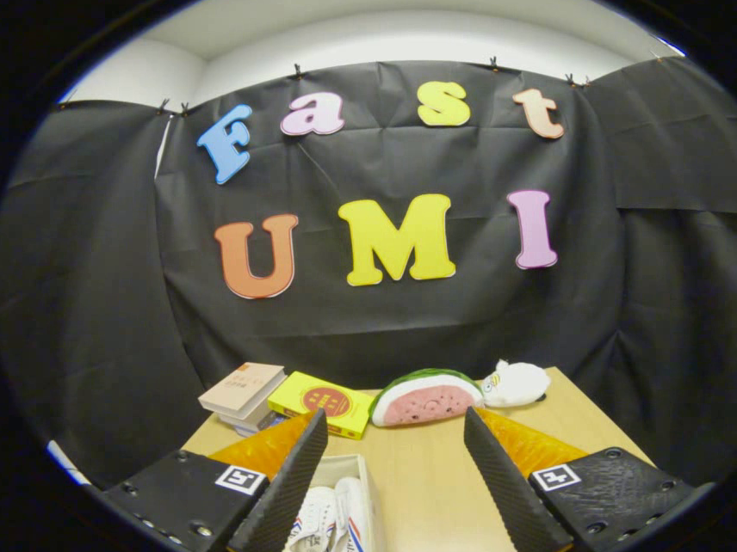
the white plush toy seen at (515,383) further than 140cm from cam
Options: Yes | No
No
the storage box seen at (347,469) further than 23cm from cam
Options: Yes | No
Yes
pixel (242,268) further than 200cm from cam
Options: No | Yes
No
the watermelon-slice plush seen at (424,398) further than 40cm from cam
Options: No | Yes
Yes
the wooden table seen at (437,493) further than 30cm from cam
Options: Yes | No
Yes
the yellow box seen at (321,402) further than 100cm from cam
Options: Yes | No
No
